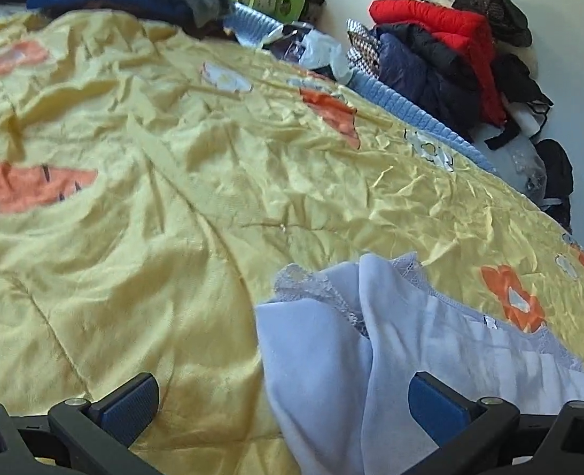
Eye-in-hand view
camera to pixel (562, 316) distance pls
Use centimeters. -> I'd estimate 39.2 centimeters.
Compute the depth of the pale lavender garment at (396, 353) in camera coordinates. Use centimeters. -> That's 20.9 centimeters.
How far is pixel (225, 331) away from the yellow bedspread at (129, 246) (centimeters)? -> ~6.6 centimeters
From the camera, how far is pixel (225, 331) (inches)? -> Pixel (225, 331) sits about 7.3 inches away.
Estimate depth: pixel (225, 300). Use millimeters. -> Approximately 199 millimeters.
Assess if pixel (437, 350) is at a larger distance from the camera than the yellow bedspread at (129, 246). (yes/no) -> Yes
